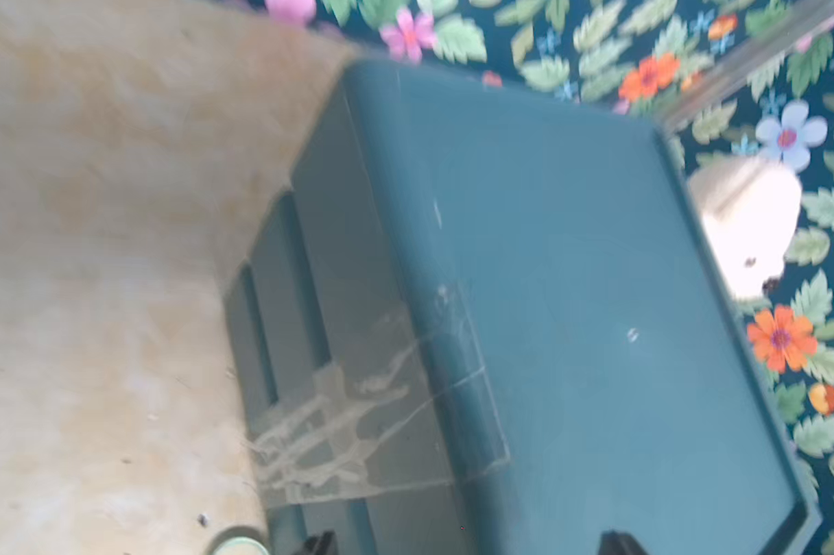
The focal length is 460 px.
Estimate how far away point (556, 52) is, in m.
0.57
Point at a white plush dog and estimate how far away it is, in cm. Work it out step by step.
Pixel: (743, 190)
Edges: (733, 157), (779, 280)
Apparent span = √((779 − 733)² + (280 − 157)²) = 131 px
Physical span ≈ 12.1 cm
Distance = focal length × physical span ÷ apparent span = 460 × 12.1 ÷ 131 = 42.5 cm
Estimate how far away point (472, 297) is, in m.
0.13
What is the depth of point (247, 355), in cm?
26.5
